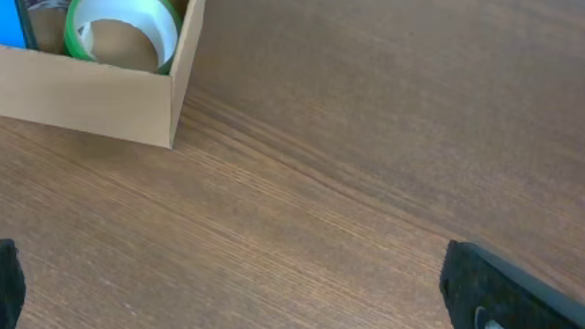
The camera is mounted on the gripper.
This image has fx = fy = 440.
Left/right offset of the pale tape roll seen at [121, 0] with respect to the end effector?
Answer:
left by 3.8 inches
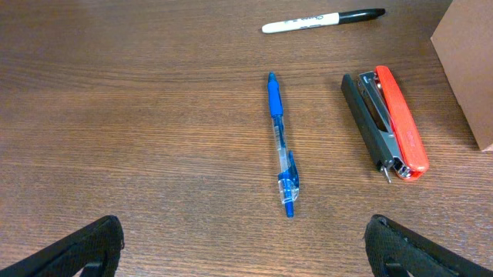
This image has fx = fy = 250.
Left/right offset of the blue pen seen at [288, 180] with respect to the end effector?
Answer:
right by 1.3 inches
